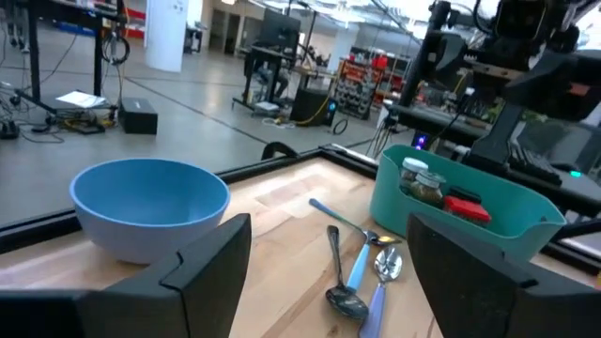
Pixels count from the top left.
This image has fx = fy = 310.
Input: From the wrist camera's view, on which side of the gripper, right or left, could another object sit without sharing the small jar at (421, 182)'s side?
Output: left
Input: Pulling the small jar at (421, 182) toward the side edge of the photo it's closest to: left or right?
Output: right
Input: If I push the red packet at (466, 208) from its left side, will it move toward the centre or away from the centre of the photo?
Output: away from the centre
